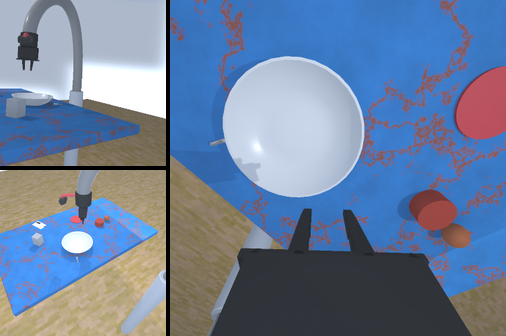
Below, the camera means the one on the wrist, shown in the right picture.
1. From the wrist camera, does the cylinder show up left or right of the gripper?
Right.
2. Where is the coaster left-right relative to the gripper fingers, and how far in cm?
Right: 22.0 cm.
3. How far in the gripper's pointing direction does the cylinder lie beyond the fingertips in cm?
10.8 cm.
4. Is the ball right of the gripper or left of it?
Right.
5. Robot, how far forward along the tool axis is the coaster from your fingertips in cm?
13.4 cm.
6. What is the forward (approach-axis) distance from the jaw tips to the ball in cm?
10.6 cm.
